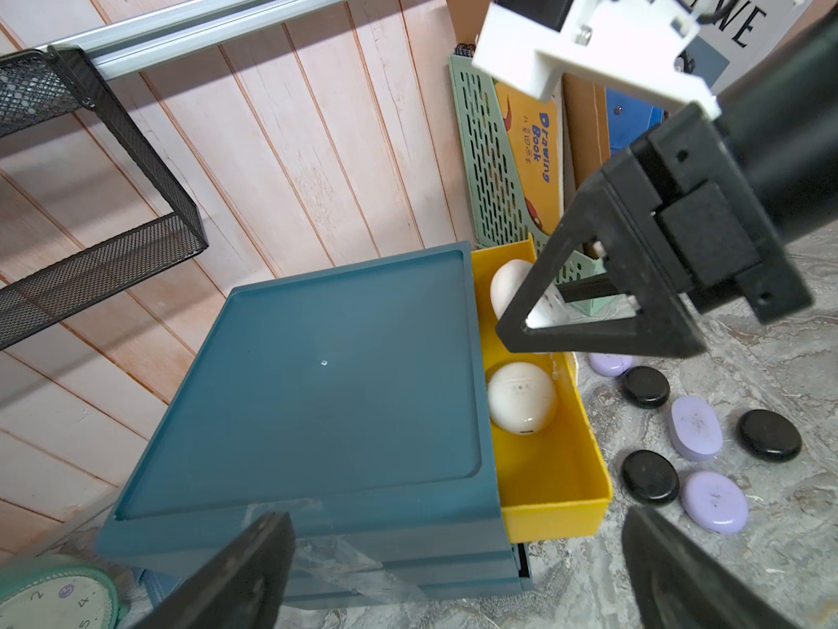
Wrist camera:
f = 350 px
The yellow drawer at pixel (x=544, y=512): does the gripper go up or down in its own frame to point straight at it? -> down
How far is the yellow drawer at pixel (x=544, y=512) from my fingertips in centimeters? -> 8.7
